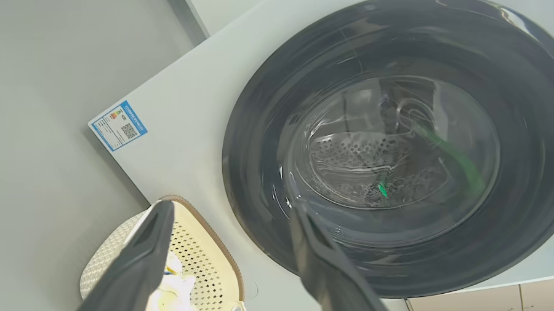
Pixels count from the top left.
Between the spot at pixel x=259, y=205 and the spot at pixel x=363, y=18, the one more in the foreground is the spot at pixel x=363, y=18.
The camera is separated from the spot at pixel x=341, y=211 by 58 cm.
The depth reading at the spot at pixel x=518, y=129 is 43 cm.
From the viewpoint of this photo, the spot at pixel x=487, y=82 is 41 cm away.
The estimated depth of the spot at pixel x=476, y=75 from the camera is 41 cm.
